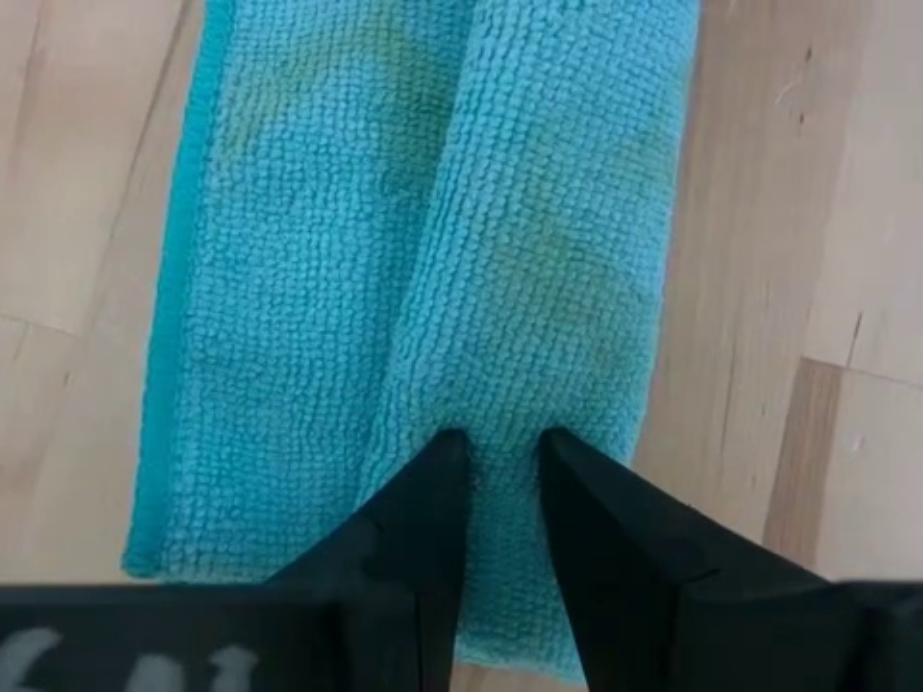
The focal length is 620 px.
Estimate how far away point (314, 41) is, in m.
0.104
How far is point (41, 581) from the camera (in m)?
0.116
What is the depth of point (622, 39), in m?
0.098
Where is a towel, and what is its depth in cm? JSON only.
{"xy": [427, 170], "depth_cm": 10.3}
